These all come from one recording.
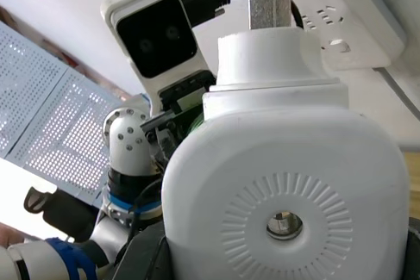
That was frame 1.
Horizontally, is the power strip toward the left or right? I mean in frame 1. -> right
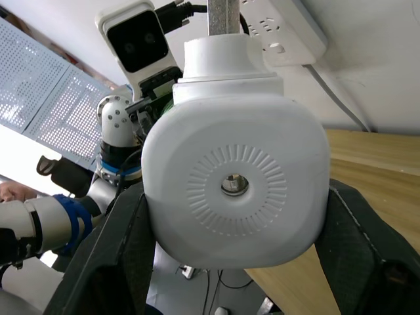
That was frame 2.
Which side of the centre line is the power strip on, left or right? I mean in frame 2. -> right
